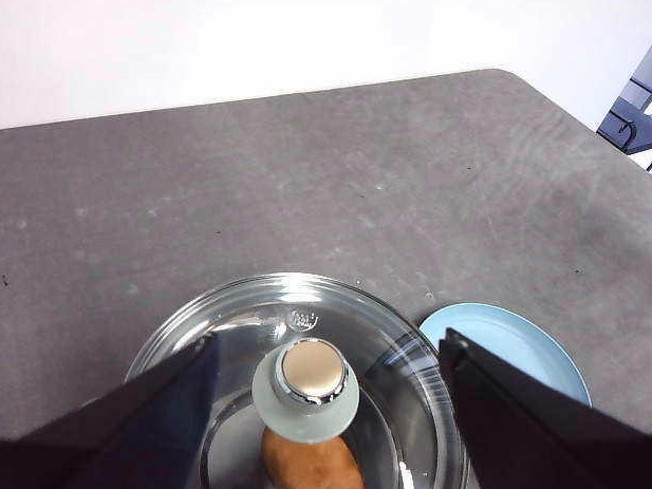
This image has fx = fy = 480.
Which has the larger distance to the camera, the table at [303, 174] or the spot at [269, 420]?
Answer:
The table at [303, 174] is further.
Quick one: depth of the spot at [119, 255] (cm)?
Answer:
The depth is 56.5cm.
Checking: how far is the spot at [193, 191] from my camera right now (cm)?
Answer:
66.1cm from the camera.
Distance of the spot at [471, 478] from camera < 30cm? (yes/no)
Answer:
No
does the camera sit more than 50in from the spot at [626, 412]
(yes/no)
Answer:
No
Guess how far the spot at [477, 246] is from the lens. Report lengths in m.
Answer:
0.694m, roughly.
